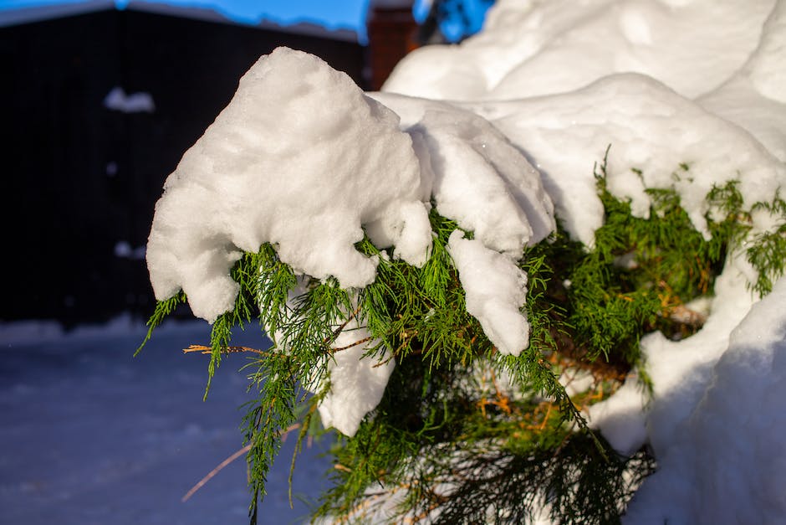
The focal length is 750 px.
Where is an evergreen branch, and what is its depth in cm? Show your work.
Position in the image: (160, 316)
Edge pixels: (134, 356), (181, 290)
Span in pixels = √((181 - 134)² + (356 - 290)²) = 81 px
Physical span ≈ 6.0 cm
Depth = focal length × physical span / span in pixels = 750 × 6.0 / 81 = 55.6 cm
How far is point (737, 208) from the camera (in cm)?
69.9
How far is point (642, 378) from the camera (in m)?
0.734
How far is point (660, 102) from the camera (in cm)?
74.9
